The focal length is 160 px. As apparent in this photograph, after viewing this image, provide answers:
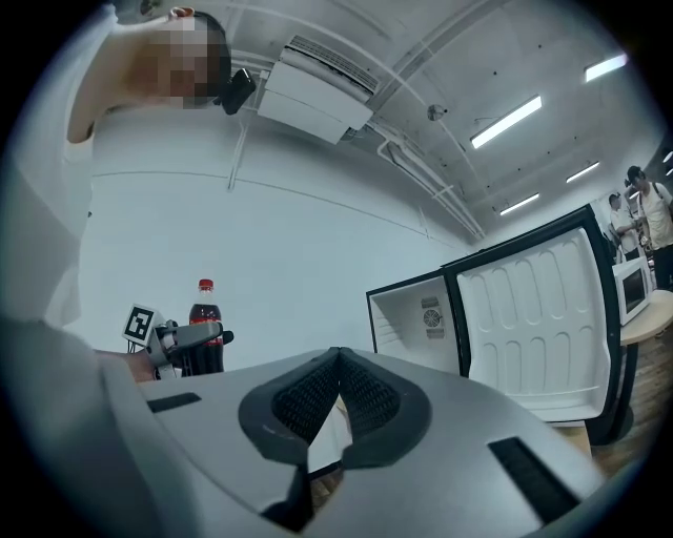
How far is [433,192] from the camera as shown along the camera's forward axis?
2.109 meters

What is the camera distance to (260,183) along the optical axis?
105.3cm

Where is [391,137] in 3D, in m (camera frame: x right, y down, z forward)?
(0.583, -1.432, 1.392)

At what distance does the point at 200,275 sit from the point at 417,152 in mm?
2618

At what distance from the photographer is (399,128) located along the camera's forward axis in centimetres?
152.5

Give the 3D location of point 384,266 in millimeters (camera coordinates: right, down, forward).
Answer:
(443, -19, 1487)

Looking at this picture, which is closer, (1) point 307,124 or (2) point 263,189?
(2) point 263,189

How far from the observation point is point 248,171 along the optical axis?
1.026m

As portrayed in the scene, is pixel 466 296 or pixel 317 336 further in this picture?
pixel 317 336

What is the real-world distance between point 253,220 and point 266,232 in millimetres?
123

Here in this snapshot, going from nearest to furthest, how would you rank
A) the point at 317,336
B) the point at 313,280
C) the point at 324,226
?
the point at 317,336, the point at 313,280, the point at 324,226

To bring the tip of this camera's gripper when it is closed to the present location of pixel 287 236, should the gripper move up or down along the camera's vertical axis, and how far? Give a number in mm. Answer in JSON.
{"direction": "up", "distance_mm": 270}

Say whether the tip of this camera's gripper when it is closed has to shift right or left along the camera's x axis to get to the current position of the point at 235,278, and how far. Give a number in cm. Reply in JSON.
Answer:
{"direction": "left", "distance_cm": 57.9}

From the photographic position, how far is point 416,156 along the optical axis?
1.561 m

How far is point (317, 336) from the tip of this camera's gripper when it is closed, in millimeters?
950

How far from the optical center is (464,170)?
2429 mm

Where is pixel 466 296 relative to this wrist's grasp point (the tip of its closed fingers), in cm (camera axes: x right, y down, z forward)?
(34.2, 2.2, 24.0)

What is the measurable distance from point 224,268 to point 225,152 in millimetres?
951

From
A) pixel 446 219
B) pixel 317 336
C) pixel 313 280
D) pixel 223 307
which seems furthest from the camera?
pixel 446 219

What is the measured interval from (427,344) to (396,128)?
224.0cm

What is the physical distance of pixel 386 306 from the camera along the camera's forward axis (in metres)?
0.768

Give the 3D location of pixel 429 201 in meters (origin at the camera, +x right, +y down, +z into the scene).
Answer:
(1.854, -1.364, 2.825)

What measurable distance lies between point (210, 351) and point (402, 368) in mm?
303

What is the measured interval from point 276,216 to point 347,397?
45.32 inches

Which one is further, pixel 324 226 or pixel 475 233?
pixel 475 233

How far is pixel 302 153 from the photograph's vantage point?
1386 mm

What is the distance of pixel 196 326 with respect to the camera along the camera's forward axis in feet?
0.657
